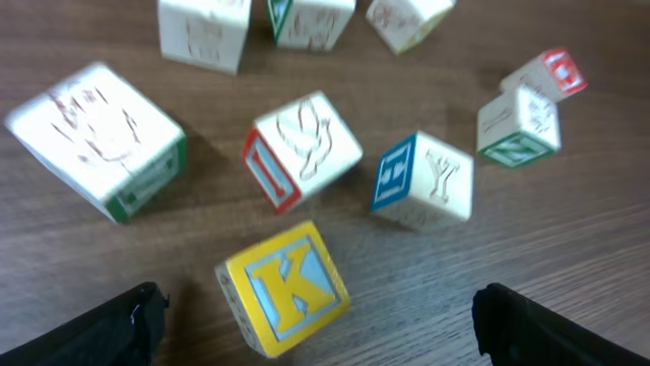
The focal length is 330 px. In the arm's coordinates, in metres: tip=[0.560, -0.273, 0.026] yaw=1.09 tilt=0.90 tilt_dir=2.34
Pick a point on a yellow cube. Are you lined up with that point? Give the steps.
Yellow cube: at (282, 288)
Going straight down, the gripper lands at: (320, 300)
Error right in the picture ≈ -0.012 m
Error up in the picture ≈ 0.003 m
Picture right, in the arm's axes = (cos(yaw), sin(yaw)) = (cos(1.09), sin(1.09)) = (0.462, 0.887)
Picture up, in the arm's axes = (-sin(yaw), cos(yaw)) = (-0.887, 0.462)
Move = error right × picture right + error up × picture up = -0.012 × (0.462, 0.887) + 0.003 × (-0.887, 0.462) = (-0.008, -0.009) m
Target = tip + move = (0.560, -0.273) + (-0.008, -0.009) = (0.552, -0.282) m
Length of the move = √((-0.008)² + (-0.009)²) = 0.012 m
Lined up (within 0.02 m)? 0.012 < 0.02, so yes
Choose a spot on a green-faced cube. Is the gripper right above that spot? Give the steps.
Green-faced cube: at (518, 131)
Going straight down, the gripper lands at: (320, 300)
Error right in the picture ≈ 0.109 m
Error up in the picture ≈ 0.085 m
Picture right, in the arm's axes = (cos(yaw), sin(yaw)) = (cos(1.09), sin(1.09)) = (0.462, 0.887)
Picture up, in the arm's axes = (-sin(yaw), cos(yaw)) = (-0.887, 0.462)
Move = error right × picture right + error up × picture up = 0.109 × (0.462, 0.887) + 0.085 × (-0.887, 0.462) = (-0.025, 0.136) m
Target = tip + move = (0.560, -0.273) + (-0.025, 0.136) = (0.535, -0.137) m
Length of the move = √((-0.025)² + 0.136²) = 0.138 m
Lined up (within 0.02 m)? 0.138 ≥ 0.02, so no
